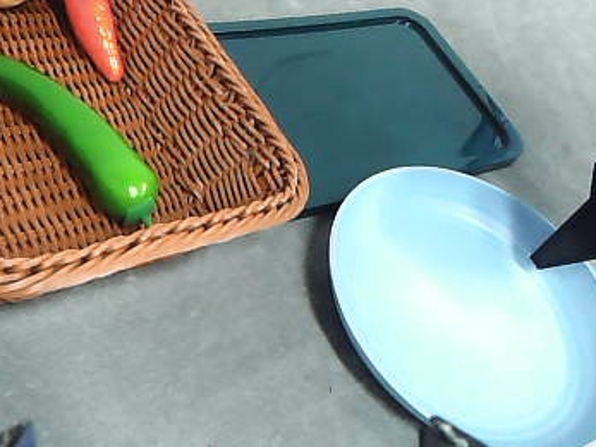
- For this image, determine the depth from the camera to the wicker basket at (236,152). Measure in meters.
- about 0.422m
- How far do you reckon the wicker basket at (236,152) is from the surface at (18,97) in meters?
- about 0.117m
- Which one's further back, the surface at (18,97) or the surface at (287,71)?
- the surface at (287,71)
